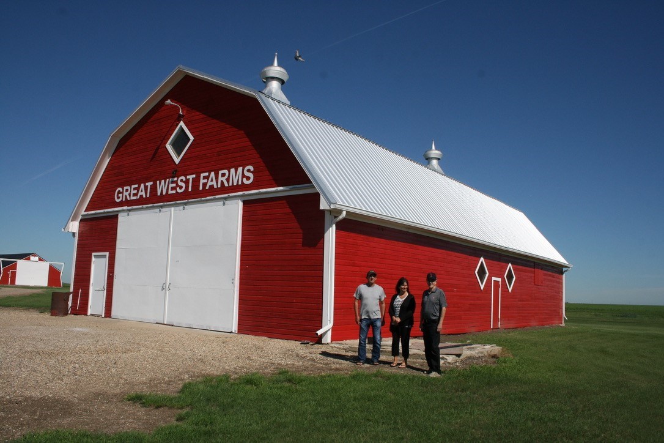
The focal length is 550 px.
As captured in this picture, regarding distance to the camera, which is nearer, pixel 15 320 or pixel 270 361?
pixel 270 361

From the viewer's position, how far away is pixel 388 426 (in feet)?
19.8

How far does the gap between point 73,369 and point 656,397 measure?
8886mm

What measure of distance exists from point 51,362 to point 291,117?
877cm

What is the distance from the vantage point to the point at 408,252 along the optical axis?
51.2 ft

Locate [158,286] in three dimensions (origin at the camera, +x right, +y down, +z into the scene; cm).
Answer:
(-511, 190, 1628)

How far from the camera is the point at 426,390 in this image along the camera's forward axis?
8047mm

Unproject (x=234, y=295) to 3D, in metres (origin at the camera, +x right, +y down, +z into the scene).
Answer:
(-2.52, 1.91, 14.28)

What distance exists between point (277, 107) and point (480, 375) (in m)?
8.97

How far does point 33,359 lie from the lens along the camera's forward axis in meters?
8.95

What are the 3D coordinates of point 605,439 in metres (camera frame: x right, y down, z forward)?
(2.91, 2.32, 5.88)

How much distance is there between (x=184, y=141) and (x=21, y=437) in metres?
12.4

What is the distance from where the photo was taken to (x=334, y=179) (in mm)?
13609

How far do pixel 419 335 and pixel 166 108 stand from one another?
1050cm

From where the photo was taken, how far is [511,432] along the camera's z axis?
5973 mm

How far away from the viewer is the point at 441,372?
31.0 ft

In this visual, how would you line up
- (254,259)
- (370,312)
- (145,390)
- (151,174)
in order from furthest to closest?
1. (151,174)
2. (254,259)
3. (370,312)
4. (145,390)

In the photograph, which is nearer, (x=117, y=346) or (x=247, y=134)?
(x=117, y=346)

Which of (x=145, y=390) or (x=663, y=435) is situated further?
(x=145, y=390)

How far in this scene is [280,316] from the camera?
43.9ft

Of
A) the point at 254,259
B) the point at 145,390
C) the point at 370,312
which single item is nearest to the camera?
the point at 145,390

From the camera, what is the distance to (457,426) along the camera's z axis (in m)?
6.12

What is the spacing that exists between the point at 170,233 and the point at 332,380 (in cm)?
948
